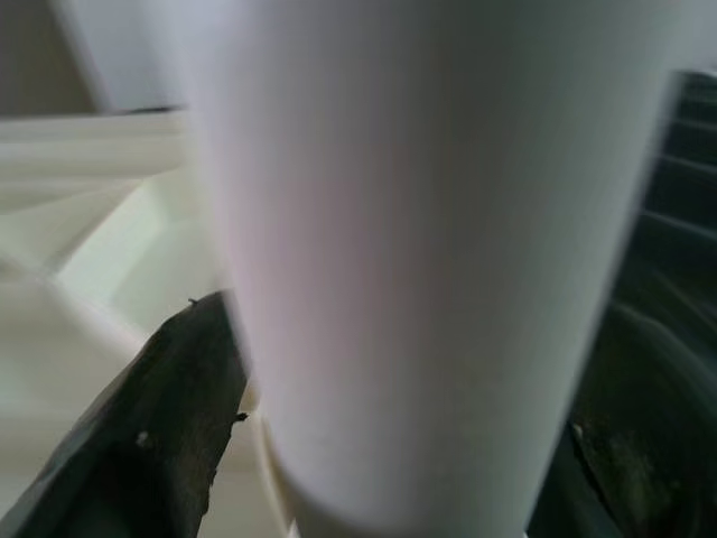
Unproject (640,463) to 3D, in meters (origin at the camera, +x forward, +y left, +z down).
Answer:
(0.064, -0.040, 0.028)

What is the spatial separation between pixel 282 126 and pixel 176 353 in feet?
0.135

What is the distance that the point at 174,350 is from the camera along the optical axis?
0.068 meters

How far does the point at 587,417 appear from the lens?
0.235 feet

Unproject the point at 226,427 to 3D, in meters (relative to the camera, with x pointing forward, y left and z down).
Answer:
(0.074, 0.022, 0.027)

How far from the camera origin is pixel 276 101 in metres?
0.042

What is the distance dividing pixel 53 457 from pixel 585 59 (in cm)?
7.5

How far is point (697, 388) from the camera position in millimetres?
60

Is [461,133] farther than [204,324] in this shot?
No

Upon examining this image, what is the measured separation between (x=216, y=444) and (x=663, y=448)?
6.5 centimetres

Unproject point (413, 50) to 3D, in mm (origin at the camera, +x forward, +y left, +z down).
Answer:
(37, -5, -18)

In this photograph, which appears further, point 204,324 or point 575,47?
point 204,324

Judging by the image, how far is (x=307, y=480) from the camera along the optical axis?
64mm

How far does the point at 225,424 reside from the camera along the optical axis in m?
0.074

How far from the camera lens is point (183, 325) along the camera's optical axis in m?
0.073

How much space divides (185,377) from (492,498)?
0.047 metres

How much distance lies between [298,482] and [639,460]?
0.161ft

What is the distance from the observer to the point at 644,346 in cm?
6.6

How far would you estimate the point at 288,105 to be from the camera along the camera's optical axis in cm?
4.2

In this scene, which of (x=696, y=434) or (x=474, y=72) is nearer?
(x=474, y=72)
